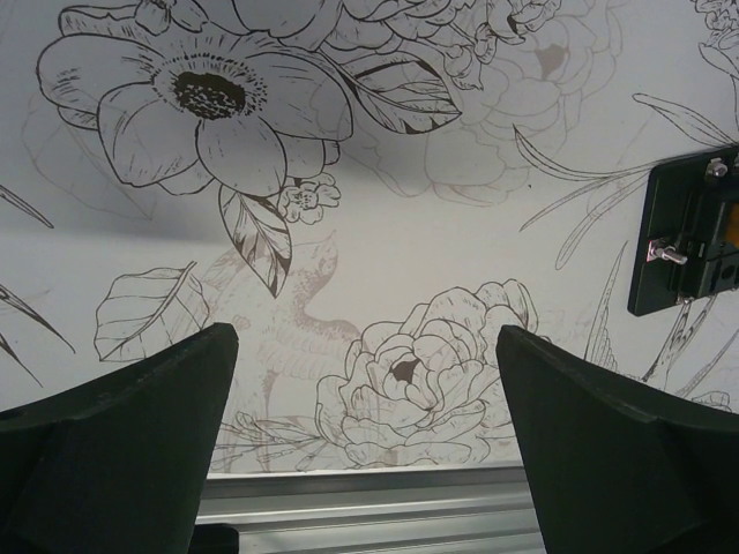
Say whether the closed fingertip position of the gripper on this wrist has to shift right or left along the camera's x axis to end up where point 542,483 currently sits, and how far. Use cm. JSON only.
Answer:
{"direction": "right", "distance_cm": 4.9}

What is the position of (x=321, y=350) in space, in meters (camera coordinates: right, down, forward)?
(-0.023, 0.034, 0.215)

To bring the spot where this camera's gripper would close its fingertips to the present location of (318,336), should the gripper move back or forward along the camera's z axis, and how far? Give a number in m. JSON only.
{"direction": "forward", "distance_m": 0.061}

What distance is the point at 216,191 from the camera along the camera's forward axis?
169mm

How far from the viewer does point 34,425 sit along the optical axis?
6.5 cm

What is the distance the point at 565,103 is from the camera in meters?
0.19

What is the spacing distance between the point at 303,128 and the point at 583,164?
0.412 ft

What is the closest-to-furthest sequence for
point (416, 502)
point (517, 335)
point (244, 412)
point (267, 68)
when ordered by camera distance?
point (517, 335) → point (267, 68) → point (244, 412) → point (416, 502)

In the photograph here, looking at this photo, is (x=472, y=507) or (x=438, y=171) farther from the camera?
(x=472, y=507)

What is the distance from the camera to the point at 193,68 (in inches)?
5.86

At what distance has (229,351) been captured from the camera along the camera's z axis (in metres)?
0.15

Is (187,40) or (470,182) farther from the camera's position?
(470,182)

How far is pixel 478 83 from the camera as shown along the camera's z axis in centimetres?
17.4

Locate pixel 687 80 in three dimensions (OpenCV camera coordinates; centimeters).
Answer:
(13.8, -8.6, 19.4)

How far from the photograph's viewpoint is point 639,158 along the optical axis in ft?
0.68

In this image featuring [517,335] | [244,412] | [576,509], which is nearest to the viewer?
[576,509]

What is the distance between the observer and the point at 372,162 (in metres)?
0.18

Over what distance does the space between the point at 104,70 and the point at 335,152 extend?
80 millimetres

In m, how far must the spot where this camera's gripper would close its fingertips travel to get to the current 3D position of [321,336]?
0.06

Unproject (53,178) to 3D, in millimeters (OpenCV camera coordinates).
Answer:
(-109, -34, 154)

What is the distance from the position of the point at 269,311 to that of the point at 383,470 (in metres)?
0.13

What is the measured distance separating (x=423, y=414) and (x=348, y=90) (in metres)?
0.17

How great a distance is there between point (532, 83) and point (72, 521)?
0.636 feet

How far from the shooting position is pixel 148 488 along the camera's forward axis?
0.09 meters

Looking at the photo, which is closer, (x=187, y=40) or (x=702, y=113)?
(x=187, y=40)

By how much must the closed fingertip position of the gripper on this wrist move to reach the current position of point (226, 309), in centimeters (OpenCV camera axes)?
(-5.5, -0.5, 4.3)

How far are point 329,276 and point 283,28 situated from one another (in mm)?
96
